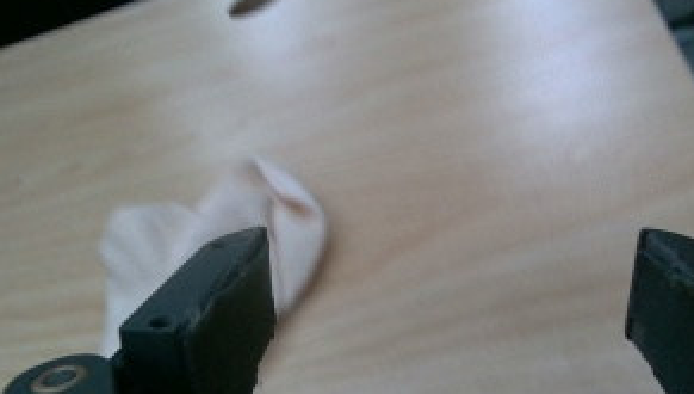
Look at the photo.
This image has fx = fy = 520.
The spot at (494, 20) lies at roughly 275 mm from the camera.
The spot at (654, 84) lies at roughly 199 mm from the camera.
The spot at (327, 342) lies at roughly 178 mm from the camera.
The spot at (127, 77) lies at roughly 413 mm from the camera.
